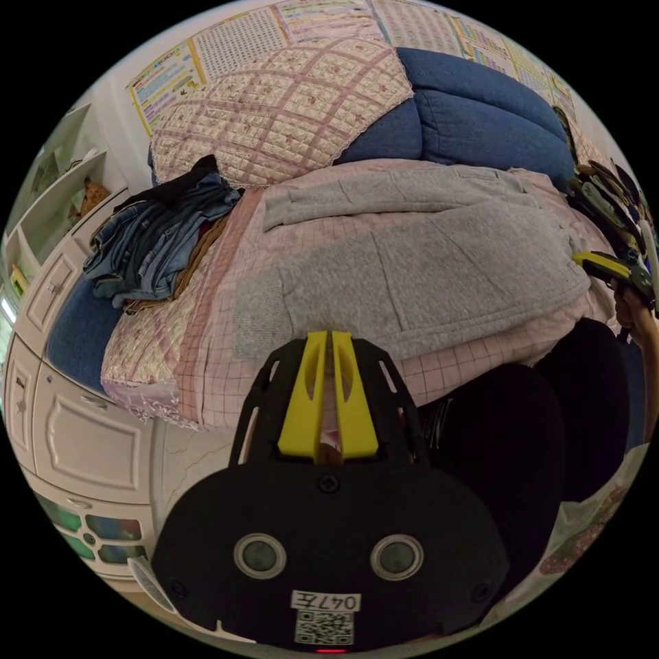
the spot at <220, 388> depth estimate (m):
0.29
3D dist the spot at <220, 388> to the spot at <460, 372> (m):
0.37
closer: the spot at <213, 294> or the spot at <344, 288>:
spot at <344, 288>
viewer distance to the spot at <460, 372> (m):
0.22
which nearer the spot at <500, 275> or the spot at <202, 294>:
spot at <500, 275>
